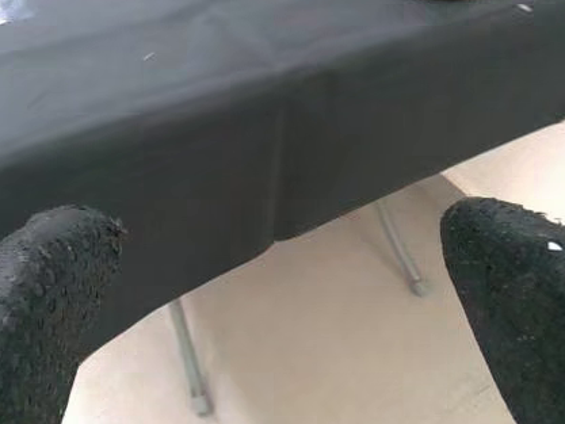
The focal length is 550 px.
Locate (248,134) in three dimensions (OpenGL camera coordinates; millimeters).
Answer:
(-16, 36, -256)

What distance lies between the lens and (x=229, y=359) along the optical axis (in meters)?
0.931

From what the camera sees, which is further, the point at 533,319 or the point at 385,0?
the point at 385,0

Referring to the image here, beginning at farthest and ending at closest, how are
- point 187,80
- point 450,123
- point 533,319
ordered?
point 450,123
point 187,80
point 533,319

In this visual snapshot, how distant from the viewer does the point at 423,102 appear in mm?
307

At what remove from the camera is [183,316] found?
0.885 m

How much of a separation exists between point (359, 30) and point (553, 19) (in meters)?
0.125

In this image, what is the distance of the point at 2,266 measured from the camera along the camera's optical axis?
2.80 inches

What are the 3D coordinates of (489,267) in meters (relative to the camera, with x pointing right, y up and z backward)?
(0.033, -0.009, -0.092)

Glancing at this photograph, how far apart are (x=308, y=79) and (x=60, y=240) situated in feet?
0.643

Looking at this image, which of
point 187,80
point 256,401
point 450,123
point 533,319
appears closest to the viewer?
point 533,319

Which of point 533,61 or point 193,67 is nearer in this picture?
point 193,67

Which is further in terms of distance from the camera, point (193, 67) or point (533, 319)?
point (193, 67)

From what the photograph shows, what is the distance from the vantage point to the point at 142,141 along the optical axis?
22.9cm

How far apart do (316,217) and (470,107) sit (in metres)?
0.112

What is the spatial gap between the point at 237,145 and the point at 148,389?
730mm

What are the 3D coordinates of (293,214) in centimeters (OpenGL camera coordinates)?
(0.6, -0.2, -30.7)

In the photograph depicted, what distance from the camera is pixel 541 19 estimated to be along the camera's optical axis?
31.8 cm

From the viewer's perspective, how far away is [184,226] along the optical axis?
26.8 centimetres

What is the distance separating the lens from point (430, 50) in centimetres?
28.8

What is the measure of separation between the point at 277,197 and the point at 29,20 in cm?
15.8

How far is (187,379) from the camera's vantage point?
86.9 centimetres

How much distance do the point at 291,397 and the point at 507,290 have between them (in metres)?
0.864
